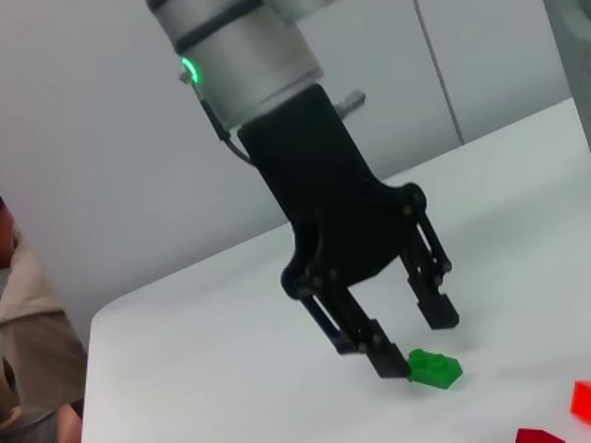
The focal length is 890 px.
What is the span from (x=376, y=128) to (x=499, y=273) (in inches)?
11.28

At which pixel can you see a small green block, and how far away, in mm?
(434, 369), 501 mm

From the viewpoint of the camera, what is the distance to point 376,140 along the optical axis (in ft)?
2.749

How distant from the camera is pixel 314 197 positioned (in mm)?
439

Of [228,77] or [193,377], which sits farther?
[193,377]

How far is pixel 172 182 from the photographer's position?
811 millimetres

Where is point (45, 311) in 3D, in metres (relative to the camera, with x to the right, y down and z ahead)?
(-0.324, 0.117, 1.219)

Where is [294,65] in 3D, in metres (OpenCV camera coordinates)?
(-0.001, -0.075, 0.431)

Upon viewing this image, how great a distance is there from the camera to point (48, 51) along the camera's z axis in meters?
0.757

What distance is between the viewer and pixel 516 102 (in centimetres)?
85.4

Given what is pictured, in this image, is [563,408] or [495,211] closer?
[563,408]

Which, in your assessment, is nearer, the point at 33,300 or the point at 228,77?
the point at 228,77

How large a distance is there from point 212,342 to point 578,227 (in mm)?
270

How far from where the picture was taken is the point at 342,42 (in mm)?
803

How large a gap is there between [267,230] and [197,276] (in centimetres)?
8.8

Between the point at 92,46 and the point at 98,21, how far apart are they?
2.2 centimetres

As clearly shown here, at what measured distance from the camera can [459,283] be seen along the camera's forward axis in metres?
0.591

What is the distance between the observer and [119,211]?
0.809 metres
